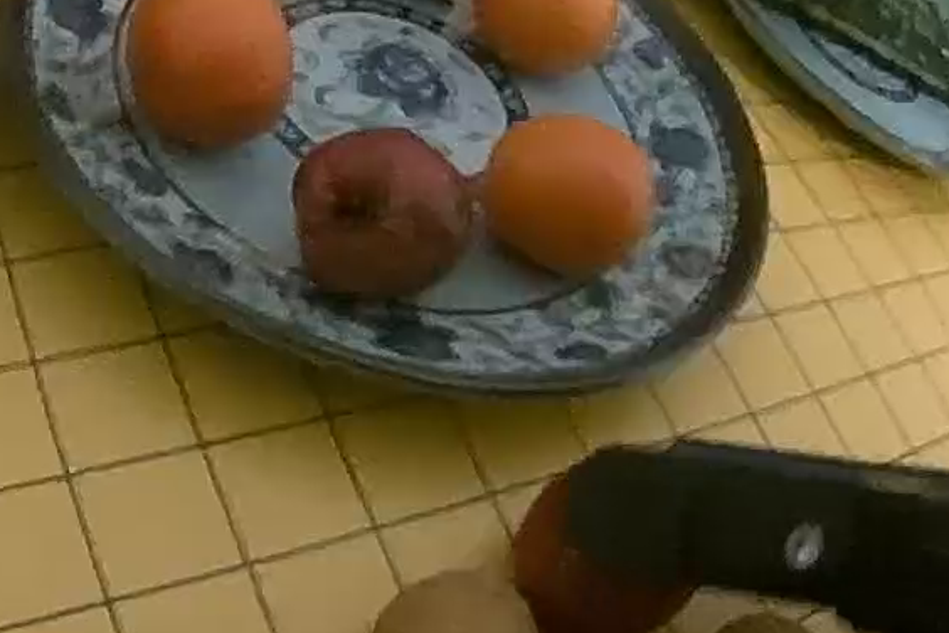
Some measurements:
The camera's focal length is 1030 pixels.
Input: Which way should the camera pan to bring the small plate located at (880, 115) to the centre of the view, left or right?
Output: right
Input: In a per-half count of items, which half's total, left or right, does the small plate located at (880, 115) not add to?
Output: left
